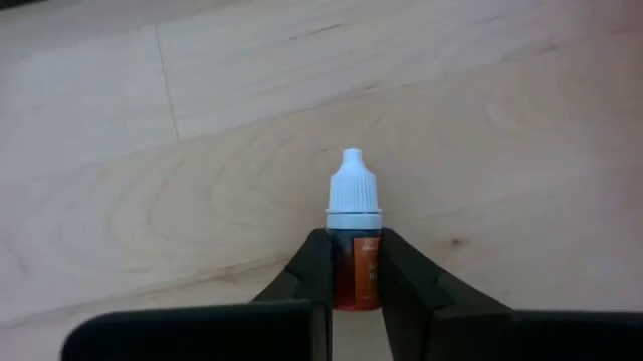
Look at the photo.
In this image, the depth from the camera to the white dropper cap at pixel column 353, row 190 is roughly 9 centimeters.
